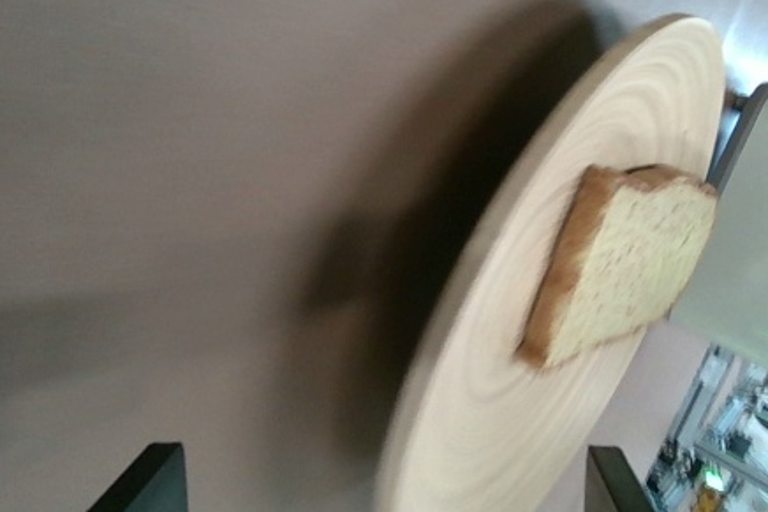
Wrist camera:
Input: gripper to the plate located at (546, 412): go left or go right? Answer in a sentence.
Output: It's right for the plate located at (546, 412).
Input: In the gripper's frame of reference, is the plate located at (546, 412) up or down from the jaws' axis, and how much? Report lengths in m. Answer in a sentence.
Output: Go 0.068 metres down.
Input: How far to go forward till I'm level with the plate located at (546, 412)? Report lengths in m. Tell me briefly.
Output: About 0.233 metres, forward only.
